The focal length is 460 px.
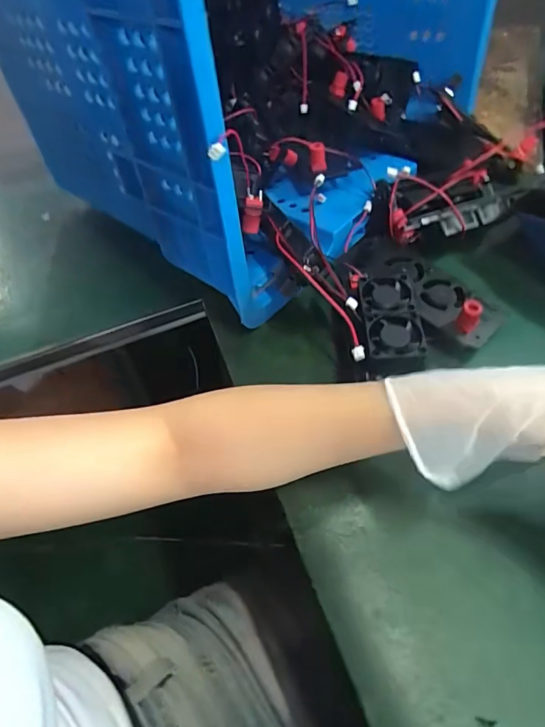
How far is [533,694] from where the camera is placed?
240 mm

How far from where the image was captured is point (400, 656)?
251 millimetres

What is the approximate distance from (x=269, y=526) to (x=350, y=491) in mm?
740

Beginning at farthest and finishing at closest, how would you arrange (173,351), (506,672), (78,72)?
(173,351) → (78,72) → (506,672)

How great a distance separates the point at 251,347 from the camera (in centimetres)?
38.8

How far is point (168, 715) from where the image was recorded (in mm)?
325

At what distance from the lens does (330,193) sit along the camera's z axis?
1.520ft

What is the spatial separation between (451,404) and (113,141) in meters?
0.326

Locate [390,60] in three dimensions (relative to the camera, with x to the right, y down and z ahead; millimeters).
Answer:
(134, -345, 523)

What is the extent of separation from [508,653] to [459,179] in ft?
1.236

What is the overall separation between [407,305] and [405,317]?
0.016m

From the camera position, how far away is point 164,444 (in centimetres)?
28.7

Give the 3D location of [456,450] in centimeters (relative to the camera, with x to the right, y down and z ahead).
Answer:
(9.5, 4.5, 23.7)

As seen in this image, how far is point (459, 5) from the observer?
46.6 cm

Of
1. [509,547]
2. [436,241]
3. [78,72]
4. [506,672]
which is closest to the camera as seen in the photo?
[506,672]

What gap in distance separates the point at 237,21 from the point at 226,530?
89.0 centimetres

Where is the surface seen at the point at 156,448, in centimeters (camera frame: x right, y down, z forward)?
(-7.2, 5.3, 28.5)

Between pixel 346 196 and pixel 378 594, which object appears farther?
pixel 346 196

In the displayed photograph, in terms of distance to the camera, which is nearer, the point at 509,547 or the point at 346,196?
the point at 509,547

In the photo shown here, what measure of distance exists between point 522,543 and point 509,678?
7.6cm

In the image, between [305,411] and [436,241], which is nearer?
[305,411]

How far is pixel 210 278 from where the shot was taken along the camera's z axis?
1.267 ft

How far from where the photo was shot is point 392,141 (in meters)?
0.488
